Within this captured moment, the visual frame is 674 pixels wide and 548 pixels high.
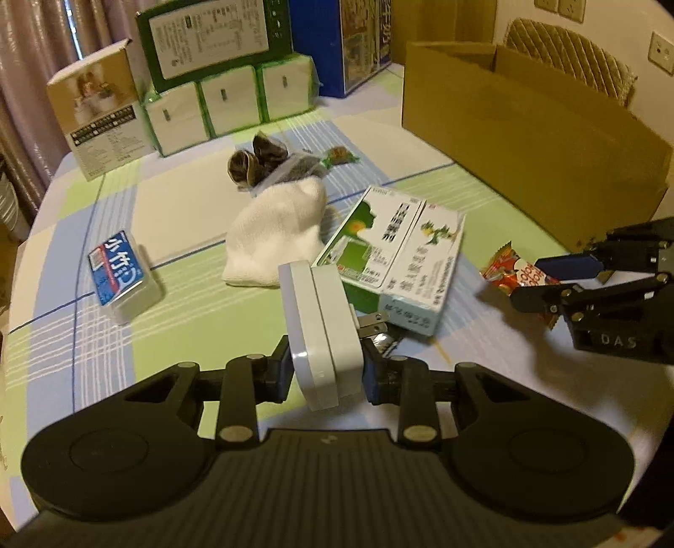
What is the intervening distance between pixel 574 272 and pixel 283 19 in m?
0.444

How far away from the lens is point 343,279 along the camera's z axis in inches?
8.54

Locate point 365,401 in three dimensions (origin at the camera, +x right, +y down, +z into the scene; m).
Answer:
(0.024, 0.085, 0.189)

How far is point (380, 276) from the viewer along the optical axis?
216 mm

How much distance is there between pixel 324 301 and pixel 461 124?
29.7 cm

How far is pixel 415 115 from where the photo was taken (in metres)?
0.374

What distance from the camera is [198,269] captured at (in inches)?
10.54

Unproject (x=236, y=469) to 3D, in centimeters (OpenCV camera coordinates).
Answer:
(-1.7, 3.8, 4.9)

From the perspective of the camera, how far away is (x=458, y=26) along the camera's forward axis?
65.8cm

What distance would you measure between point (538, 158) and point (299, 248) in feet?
0.803

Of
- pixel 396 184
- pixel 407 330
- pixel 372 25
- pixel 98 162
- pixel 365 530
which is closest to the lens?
pixel 365 530

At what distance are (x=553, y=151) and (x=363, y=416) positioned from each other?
278mm

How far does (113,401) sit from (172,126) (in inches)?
16.51

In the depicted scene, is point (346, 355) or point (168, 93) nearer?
point (346, 355)

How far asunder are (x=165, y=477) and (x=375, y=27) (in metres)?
0.686

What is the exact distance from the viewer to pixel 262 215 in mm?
244

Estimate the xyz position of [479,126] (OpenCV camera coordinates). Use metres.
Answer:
(0.164, -0.154, 0.291)

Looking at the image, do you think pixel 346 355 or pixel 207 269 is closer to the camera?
pixel 346 355

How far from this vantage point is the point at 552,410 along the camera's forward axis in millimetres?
58

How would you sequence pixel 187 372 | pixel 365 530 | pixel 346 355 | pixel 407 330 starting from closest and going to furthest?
pixel 365 530
pixel 187 372
pixel 346 355
pixel 407 330

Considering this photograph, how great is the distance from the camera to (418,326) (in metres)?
0.194

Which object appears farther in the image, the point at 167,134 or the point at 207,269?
the point at 167,134

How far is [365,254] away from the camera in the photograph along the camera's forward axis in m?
0.229
